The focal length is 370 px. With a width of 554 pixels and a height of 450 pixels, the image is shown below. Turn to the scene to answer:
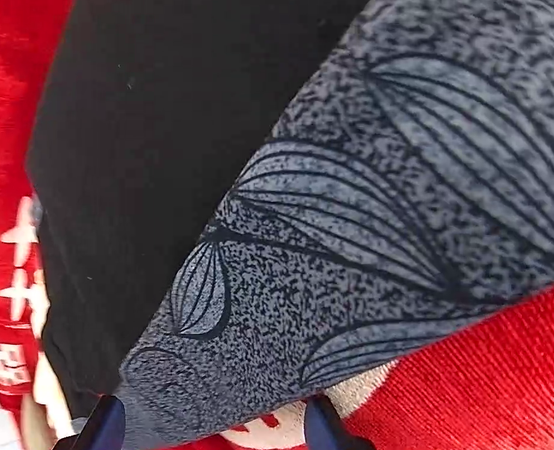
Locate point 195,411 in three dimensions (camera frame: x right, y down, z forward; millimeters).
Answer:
(-34, 79, 140)

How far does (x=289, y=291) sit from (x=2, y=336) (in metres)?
1.039

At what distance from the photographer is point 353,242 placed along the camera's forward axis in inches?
2.81

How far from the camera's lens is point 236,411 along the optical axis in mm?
123

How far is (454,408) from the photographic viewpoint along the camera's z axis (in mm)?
83

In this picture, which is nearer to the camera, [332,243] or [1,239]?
[332,243]

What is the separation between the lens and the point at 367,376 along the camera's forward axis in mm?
97

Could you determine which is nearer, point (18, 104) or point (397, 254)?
point (397, 254)

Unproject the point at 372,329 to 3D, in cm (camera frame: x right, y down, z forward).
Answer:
(2.1, 2.2, 7.7)

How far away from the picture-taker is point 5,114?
37.4cm

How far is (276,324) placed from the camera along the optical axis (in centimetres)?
9.2

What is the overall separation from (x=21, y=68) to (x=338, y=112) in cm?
44.8

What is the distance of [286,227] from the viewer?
81mm

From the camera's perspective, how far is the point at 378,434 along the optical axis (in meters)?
0.100

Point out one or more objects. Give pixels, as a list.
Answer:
- black pants (174,110)

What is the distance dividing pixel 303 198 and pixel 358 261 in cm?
1.7

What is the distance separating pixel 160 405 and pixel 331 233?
13.8 cm

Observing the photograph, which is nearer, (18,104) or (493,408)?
(493,408)
